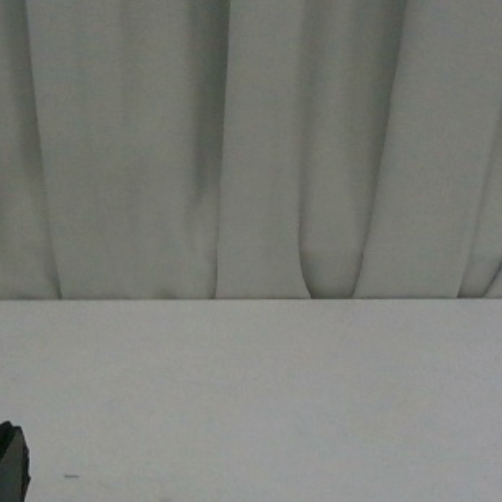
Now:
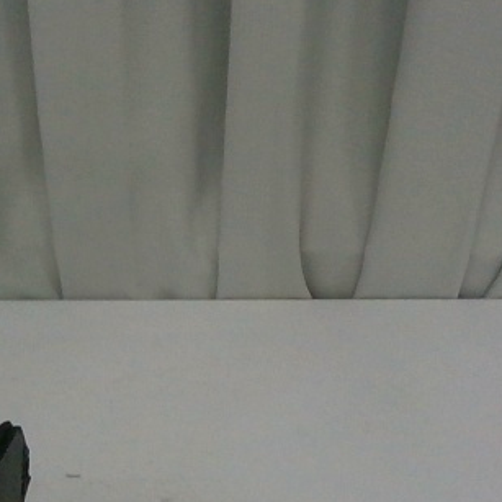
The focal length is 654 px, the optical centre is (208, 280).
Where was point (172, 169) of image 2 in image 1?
[171, 168]
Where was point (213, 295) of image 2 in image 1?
[212, 294]
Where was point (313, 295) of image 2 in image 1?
[312, 294]
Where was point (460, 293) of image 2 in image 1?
[459, 292]
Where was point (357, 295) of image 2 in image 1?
[356, 294]
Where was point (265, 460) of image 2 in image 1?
[264, 460]
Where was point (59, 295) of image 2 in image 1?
[58, 294]
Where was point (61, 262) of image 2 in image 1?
[60, 262]
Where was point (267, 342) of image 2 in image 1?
[266, 342]
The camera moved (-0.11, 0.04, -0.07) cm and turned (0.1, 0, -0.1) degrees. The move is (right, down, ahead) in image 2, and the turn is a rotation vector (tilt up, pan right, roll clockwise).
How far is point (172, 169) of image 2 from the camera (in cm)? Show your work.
Same point in image 1: (171, 168)
Lens distortion: small
Without the rotation = (171, 168) rotated by (-0.1, 0, 0.1) degrees = (171, 169)
Disparity in x = 171 - 172 = -1 px, too small to triangulate
Depth by eye ≈ 52.7 cm
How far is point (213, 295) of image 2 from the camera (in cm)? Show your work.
Same point in image 1: (212, 294)
Lens distortion: small
Without the rotation = (212, 294) rotated by (-0.1, 0, 0.1) degrees = (212, 295)
Disparity in x = 212 - 213 = -1 px, too small to triangulate
Depth by eye ≈ 61.9 cm
